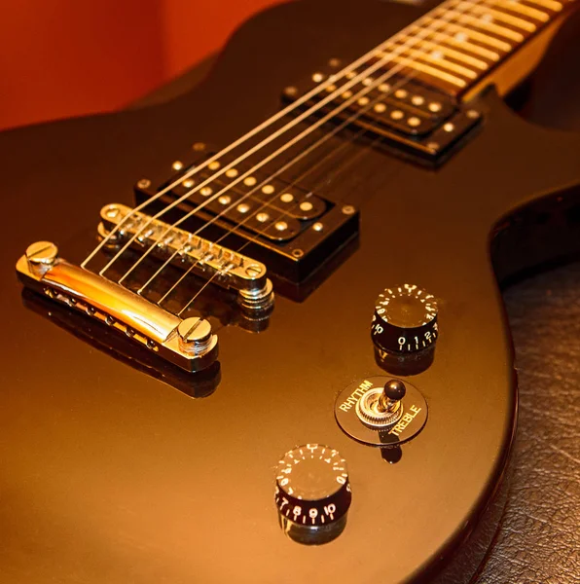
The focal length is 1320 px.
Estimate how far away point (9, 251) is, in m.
0.606
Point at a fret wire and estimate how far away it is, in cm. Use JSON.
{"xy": [442, 63], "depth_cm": 73.3}
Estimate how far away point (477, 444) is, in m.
0.523
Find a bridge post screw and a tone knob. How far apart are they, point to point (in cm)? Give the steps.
Bridge post screw: at (194, 335), depth ≈ 54.1 cm
Tone knob: at (312, 492), depth ≈ 49.3 cm
Gap in the image plane ≈ 7.5 cm
Depth gap = 54.1 - 49.3 = 4.8 cm
Distance = √(gap in the image plane² + depth gap²) = √(7.5² + 4.8²) = 8.9 cm
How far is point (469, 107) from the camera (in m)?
0.705
